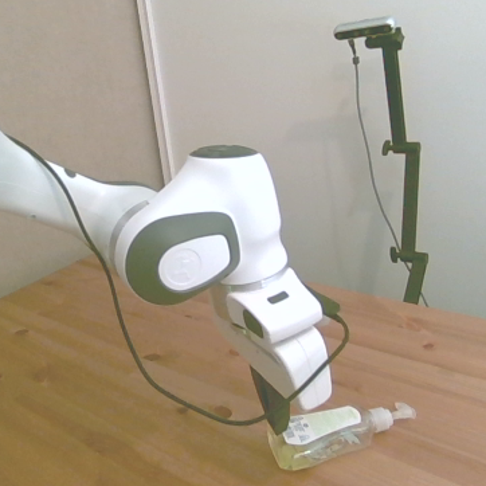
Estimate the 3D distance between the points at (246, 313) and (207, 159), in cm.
15.6
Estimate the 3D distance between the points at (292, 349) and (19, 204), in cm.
29.4
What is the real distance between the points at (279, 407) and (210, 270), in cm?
22.7
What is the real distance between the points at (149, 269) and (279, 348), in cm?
14.7
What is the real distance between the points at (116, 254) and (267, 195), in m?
0.155
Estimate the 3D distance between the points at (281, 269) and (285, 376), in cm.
10.4
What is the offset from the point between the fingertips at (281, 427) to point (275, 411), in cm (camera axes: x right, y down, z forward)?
-1.0, -3.0, -2.6
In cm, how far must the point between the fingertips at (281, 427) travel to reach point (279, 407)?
4.3
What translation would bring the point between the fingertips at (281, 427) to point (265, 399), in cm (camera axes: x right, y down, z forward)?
-2.1, -3.9, -1.3
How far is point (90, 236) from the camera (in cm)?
56.1
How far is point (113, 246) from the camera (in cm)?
50.0
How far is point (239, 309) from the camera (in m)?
0.524
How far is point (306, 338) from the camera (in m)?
0.502
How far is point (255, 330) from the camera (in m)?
0.511
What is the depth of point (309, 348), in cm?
49.8
